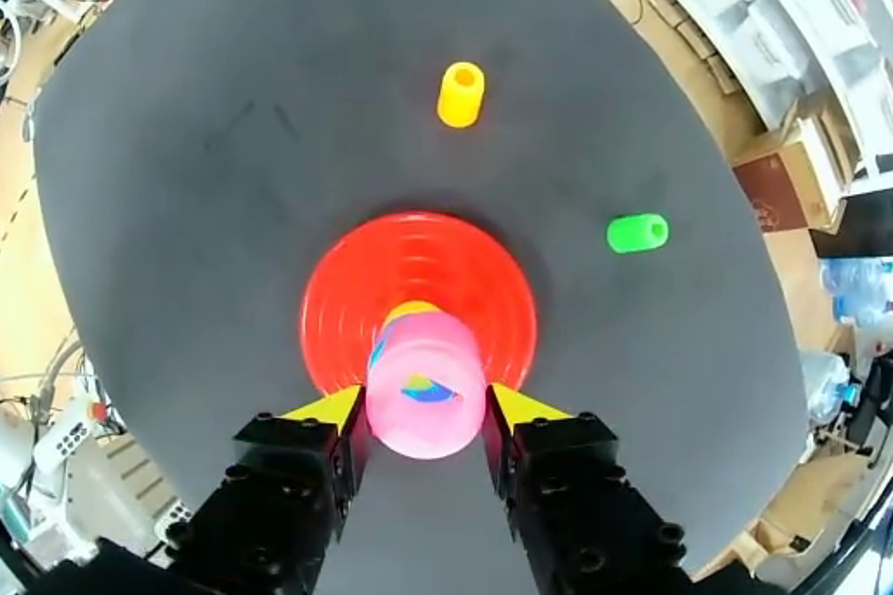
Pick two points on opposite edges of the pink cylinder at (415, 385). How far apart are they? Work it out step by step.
Actual span ≈ 3.7 cm
Endpoints: (366, 385), (486, 385)
Span in the image = 486 − 366 = 120 px
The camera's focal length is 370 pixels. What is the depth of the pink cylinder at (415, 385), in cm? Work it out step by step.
Distance from the camera = focal length × actual span / span in the image = 370 × 3.7 / 120 = 11.4 cm
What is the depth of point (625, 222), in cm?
25.0
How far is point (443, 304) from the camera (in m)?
0.244
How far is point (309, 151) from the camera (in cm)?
26.5
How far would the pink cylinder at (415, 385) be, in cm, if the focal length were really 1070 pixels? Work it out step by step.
Distance from the camera = focal length × actual span / span in the image = 1070 × 3.7 / 120 = 33.0 cm
